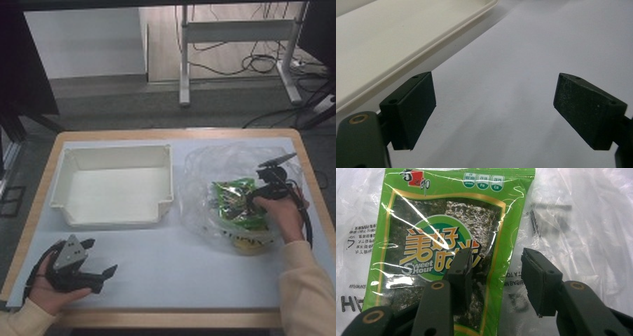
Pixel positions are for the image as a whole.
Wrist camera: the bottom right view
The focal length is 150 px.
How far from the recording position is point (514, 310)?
114 mm

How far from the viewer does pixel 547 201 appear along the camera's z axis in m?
0.119

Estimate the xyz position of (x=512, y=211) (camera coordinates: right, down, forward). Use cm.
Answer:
(1.9, -2.7, 10.4)

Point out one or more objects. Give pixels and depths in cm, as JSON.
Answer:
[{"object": "packet", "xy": [441, 238], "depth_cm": 11.0}]

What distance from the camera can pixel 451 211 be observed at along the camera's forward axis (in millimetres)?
110

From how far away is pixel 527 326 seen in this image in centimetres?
11.2

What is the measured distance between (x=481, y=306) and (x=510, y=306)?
25mm

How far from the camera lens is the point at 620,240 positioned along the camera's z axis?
0.306 feet

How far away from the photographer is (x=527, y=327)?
112 mm

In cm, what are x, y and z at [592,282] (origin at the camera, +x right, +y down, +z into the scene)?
(7.5, 2.1, 10.4)

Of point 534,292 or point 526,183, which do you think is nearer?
point 534,292

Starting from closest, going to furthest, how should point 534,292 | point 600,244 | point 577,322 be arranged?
point 577,322 → point 534,292 → point 600,244

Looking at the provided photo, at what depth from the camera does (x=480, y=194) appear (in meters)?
0.106

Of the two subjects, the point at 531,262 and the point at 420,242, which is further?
the point at 420,242

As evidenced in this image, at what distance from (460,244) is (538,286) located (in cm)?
6.0

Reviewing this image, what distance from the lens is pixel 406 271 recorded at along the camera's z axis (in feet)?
0.365

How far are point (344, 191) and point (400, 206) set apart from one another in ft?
0.269

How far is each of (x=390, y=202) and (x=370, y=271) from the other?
54 millimetres
